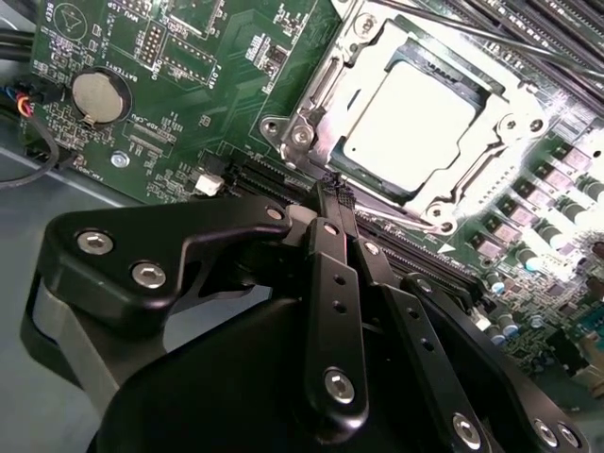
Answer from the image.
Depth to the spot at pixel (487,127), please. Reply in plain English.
The distance from the camera to the spot at pixel (487,127) is 14.7 centimetres.
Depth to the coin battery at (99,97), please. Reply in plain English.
The distance from the camera to the coin battery at (99,97) is 14.7 centimetres.
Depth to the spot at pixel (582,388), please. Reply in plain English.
The distance from the camera to the spot at pixel (582,388) is 19.7 centimetres.
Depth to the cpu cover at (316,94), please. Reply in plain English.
The distance from the camera to the cpu cover at (316,94) is 14.3 centimetres.
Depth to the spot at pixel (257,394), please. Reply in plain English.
The distance from the camera to the spot at pixel (257,394) is 6.4 centimetres.
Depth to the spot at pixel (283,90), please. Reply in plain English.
The distance from the camera to the spot at pixel (283,90) is 15.0 centimetres.
